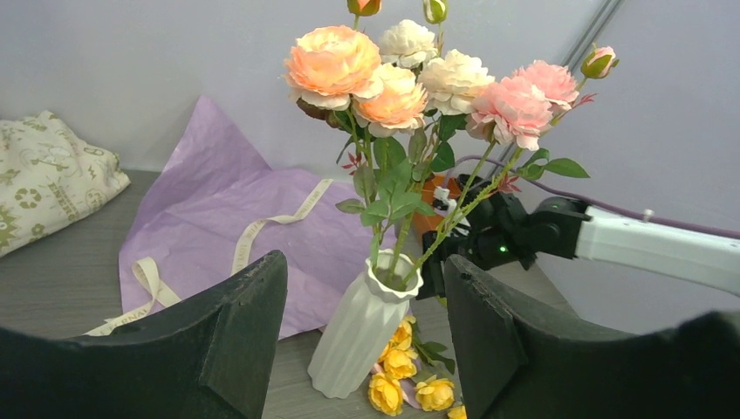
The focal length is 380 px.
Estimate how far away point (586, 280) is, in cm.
89.4
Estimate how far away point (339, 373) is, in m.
0.497
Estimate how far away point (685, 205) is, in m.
0.734
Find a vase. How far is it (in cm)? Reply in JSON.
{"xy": [371, 310], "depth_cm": 42.5}
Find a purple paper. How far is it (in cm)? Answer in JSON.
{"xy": [219, 189], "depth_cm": 76.7}
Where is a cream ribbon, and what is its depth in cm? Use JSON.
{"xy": [161, 291], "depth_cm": 55.0}
